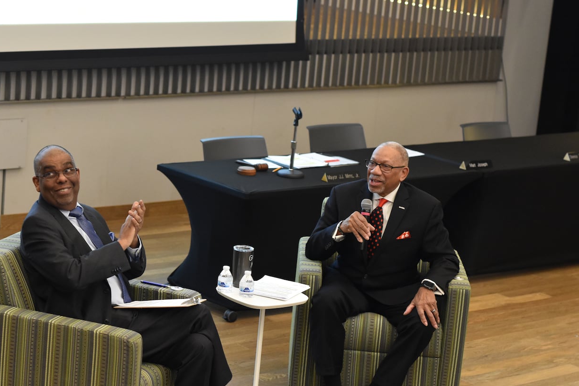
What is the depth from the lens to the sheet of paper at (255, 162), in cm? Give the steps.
Edge pixels: (236, 160), (281, 167)
Real span across the line of sight ≈ 28.9 cm
Apparent span = sqrt((281 - 236)^2 + (167 - 160)^2) = 46 px
Focal length ≈ 1700 px
Distance = focal length * real span / apparent span = 1700 * 28.9 / 46 = 1068.0 cm
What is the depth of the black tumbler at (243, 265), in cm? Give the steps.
Edge pixels: (240, 244), (237, 287)
Real span across the line of sight ≈ 18.9 cm
Apparent span = sqrt((240 - 237)^2 + (287 - 244)^2) = 43 px
Distance = focal length * real span / apparent span = 1700 * 18.9 / 43 = 747.2 cm
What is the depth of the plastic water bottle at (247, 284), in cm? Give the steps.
Edge pixels: (247, 270), (246, 295)
Real span across the line of sight ≈ 10.9 cm
Apparent span = sqrt((247 - 246)^2 + (295 - 270)^2) = 25 px
Distance = focal length * real span / apparent span = 1700 * 10.9 / 25 = 741.2 cm
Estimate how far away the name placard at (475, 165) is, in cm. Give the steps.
Edge pixels: (460, 165), (492, 164)
Real span across the line of sight ≈ 21.2 cm
Apparent span = sqrt((492 - 460)^2 + (165 - 164)^2) = 32 px
Distance = focal length * real span / apparent span = 1700 * 21.2 / 32 = 1126.2 cm
